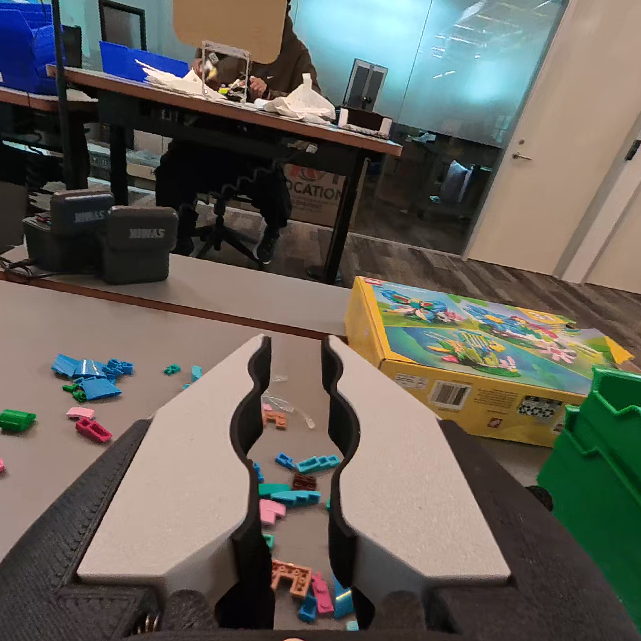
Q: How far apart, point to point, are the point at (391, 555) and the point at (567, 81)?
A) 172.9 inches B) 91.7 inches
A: A
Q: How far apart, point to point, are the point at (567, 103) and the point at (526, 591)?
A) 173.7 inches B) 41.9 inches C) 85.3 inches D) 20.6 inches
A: A
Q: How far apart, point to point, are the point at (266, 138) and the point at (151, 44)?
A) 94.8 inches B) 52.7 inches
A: A
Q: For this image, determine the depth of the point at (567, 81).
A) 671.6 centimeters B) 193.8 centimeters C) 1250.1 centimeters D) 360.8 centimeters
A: D
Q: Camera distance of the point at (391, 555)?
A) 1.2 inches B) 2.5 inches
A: B
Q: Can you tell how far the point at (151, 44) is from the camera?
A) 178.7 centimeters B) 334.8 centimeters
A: B
